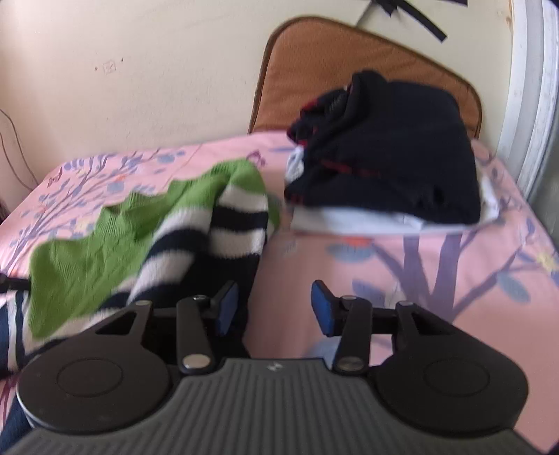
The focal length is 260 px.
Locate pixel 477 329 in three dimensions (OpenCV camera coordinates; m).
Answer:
(0.156, 0.079, 0.140)

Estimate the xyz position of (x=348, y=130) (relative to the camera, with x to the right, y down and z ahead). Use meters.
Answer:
(0.070, -0.087, 0.222)

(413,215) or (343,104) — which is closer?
(413,215)

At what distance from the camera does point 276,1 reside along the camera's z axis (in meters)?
0.27

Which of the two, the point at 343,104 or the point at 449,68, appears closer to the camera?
the point at 343,104

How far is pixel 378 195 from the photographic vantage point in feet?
0.66

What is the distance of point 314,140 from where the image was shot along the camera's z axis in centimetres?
22.7

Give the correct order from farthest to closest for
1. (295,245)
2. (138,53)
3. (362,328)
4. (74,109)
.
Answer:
(74,109) > (138,53) > (295,245) > (362,328)

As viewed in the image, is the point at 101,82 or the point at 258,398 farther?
the point at 101,82

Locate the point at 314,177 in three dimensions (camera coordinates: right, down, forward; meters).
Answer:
(0.038, -0.042, 0.227)

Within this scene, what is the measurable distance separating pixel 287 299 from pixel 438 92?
0.28 metres

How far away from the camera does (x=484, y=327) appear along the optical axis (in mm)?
139

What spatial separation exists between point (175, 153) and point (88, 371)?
42.2 centimetres

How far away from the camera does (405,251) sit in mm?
204

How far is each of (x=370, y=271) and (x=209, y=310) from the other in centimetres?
14.8

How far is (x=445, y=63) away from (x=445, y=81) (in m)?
0.03

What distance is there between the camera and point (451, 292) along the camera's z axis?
0.554ft

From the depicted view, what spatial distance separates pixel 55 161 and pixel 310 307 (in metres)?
0.70

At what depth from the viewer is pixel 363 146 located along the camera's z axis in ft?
0.69

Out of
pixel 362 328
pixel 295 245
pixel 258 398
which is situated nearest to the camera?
pixel 258 398

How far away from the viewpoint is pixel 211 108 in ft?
1.29

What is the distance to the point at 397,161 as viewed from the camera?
0.20 meters

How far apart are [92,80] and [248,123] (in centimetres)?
32.8
